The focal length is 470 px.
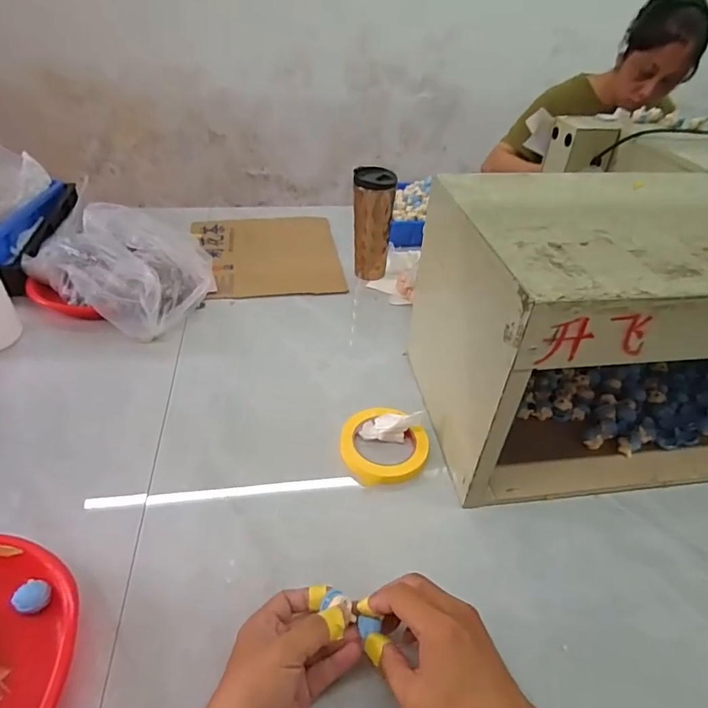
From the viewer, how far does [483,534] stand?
51.6 cm

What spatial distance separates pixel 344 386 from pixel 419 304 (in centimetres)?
16.0

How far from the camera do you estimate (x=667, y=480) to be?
0.56 m

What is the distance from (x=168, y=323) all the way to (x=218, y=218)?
0.42m

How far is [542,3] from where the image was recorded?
1.90 meters

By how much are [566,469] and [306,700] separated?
0.39 meters

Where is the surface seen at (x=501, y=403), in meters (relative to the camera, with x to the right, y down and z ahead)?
(0.135, 0.045, 0.433)

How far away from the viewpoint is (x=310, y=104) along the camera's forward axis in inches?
77.93

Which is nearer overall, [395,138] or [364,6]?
[364,6]

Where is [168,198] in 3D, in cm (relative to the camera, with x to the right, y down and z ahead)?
(-82.1, -68.6, 208.0)

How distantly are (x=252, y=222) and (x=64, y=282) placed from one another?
42.7cm

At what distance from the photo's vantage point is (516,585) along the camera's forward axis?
0.49 m

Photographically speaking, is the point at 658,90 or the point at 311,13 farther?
the point at 311,13

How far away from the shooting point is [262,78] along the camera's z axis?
188.2cm

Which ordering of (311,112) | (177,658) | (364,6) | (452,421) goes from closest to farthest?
(177,658), (452,421), (364,6), (311,112)

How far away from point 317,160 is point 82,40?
96.7cm

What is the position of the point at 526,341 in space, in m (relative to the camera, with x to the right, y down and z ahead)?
(0.141, -0.010, 0.386)

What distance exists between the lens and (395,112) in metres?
2.01

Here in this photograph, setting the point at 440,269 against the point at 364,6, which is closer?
the point at 440,269

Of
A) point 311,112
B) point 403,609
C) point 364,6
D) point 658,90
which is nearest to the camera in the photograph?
point 403,609

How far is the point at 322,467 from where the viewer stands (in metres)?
0.58

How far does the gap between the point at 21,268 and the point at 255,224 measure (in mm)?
452

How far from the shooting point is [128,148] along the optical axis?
6.269ft
